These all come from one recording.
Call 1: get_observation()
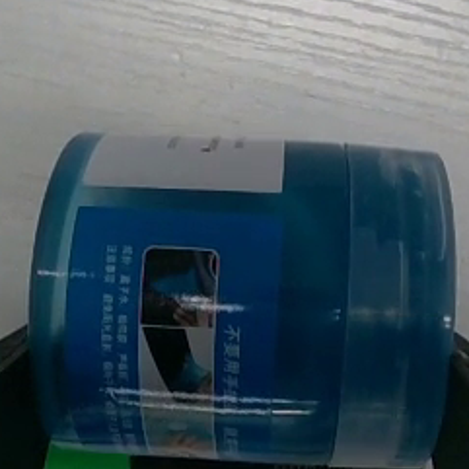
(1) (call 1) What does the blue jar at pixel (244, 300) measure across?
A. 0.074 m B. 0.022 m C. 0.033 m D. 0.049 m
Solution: A.
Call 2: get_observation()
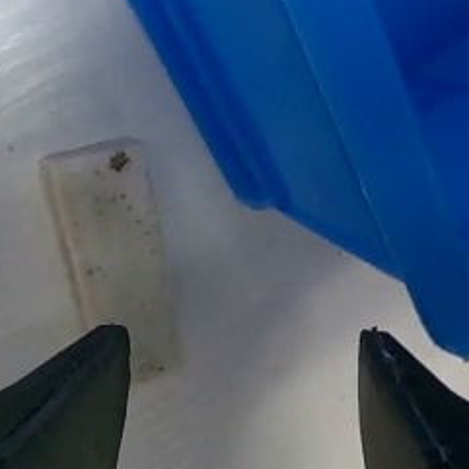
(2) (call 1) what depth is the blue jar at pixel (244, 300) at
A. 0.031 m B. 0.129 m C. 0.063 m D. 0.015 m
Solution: B.
